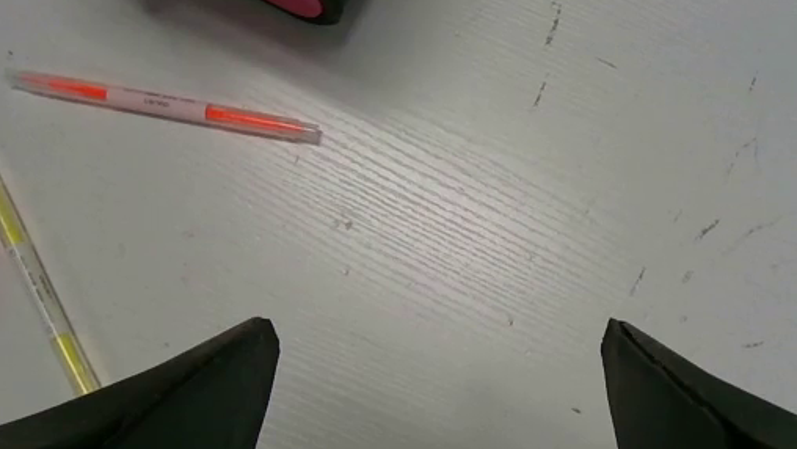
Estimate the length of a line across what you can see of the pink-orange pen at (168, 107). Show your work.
Actual size ≈ 15.4 cm
Opposite edges: (9, 78), (320, 135)
Size in pixels = √((320 - 9)² + (135 - 78)²) = 316 px
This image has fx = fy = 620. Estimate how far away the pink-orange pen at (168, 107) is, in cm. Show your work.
Distance = focal length × actual size / size in pixels = 620 × 15.4 / 316 = 30.2 cm
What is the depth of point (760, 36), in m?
0.315
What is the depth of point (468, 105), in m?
0.305
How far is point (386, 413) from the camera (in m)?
0.289
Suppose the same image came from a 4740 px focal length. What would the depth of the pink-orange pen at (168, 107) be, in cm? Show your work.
Distance = focal length × actual size / size in pixels = 4740 × 15.4 / 316 = 231.0 cm
